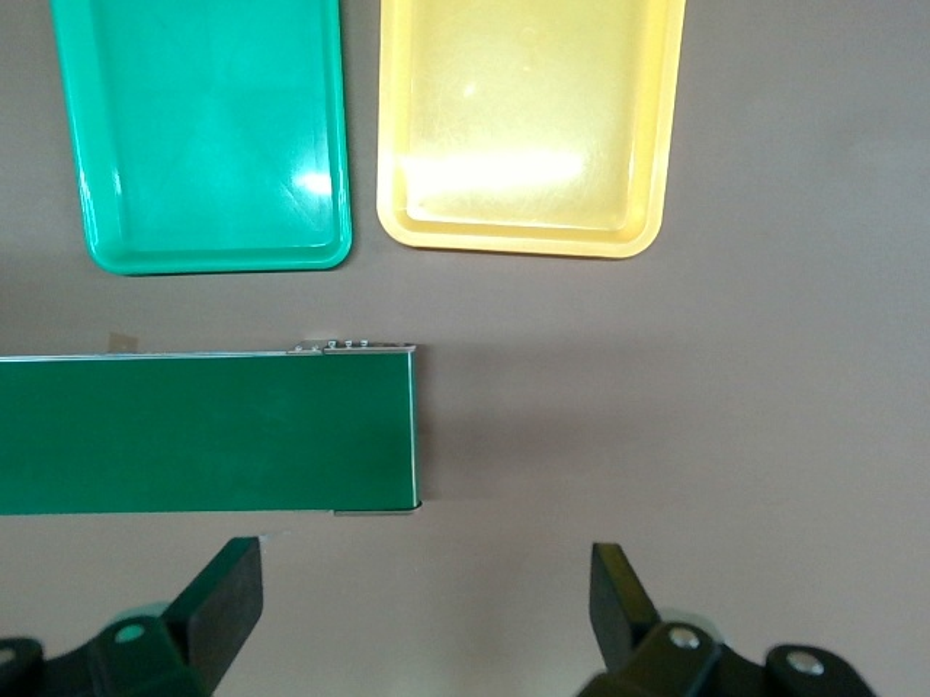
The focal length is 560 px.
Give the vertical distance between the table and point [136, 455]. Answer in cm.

It's 7.1 centimetres up.

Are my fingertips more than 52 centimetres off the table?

Nope

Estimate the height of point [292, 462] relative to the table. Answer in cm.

Its height is 7.0 centimetres.

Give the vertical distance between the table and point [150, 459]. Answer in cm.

It's 7.1 centimetres up.

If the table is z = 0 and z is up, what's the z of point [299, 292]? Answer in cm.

It's 0.0 centimetres up.

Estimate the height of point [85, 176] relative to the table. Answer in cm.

Its height is 2.4 centimetres.

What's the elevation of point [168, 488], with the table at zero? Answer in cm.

It's 7.1 centimetres up.

